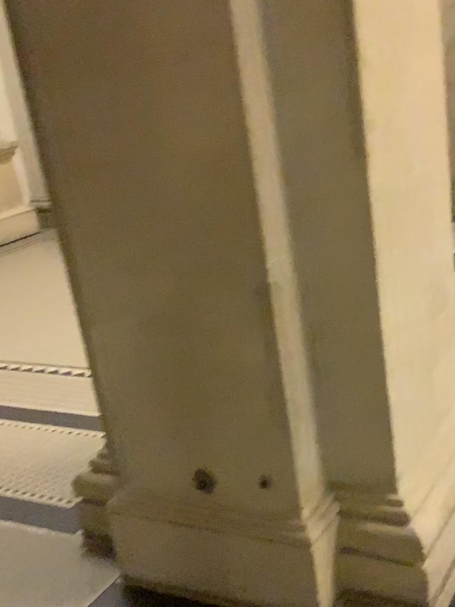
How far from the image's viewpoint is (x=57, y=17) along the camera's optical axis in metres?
1.84

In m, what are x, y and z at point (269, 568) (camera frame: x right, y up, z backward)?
(0.10, -0.64, -2.01)

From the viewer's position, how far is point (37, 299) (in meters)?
5.09

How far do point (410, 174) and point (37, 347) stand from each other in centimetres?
278

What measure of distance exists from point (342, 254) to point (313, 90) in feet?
1.17

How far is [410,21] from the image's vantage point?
6.72 ft

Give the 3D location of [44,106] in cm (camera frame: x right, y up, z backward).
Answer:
(-40, 43, -194)

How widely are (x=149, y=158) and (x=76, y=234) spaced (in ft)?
0.95

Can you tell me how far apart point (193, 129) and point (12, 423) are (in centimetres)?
206

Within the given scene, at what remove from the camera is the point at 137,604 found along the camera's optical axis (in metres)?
2.21

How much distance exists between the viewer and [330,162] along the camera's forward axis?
1823mm

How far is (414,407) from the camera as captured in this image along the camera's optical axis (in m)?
2.14

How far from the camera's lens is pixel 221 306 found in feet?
6.19

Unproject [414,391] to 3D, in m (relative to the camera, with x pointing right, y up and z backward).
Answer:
(0.48, -0.22, -2.14)

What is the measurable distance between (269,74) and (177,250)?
0.42m

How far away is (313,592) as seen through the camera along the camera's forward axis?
2000 mm

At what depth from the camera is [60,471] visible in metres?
3.05

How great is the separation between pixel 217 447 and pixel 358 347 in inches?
16.2
